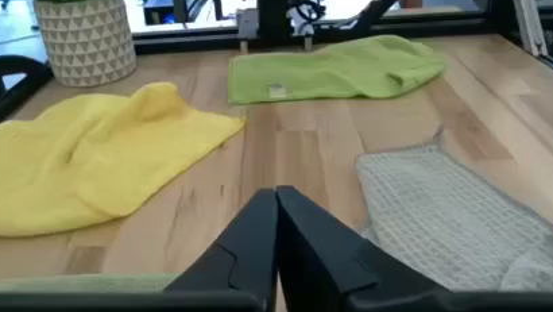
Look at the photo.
| range the spot at pixel <144, 11> to the spot at pixel <6, 7> (mm) | 2919 |
| the spot at pixel <300, 178> z distance from camera (mm) | 409 |
| greater camera distance (the spot at pixel <364, 173>, the spot at pixel <325, 108>) | spot at pixel <325, 108> |
| d_depth(the spot at pixel <6, 7>, the spot at pixel <213, 189>) (mm) | 4050 |
| the spot at pixel <300, 178>–the spot at pixel <364, 173> distance (mm) | 58 |
| extra camera distance the spot at pixel <144, 11> compared to the spot at pixel <358, 180> (mm) | 2230 |
| line length the spot at pixel <358, 180> to the spot at pixel <325, 108> (mm) | 150 |
